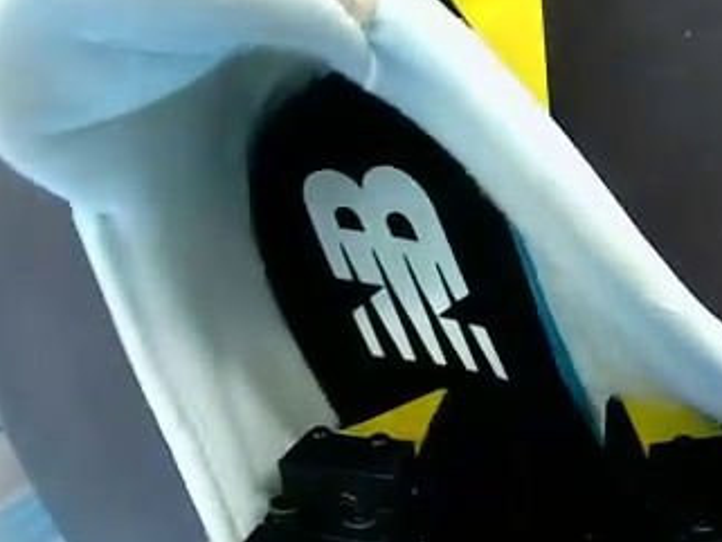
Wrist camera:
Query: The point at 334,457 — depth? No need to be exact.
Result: 4 inches
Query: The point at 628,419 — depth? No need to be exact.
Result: 3 inches
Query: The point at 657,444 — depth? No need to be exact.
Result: 3 inches
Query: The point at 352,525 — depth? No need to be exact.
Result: 3 inches
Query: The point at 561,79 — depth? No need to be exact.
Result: 5 inches
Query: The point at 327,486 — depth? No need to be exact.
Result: 3 inches
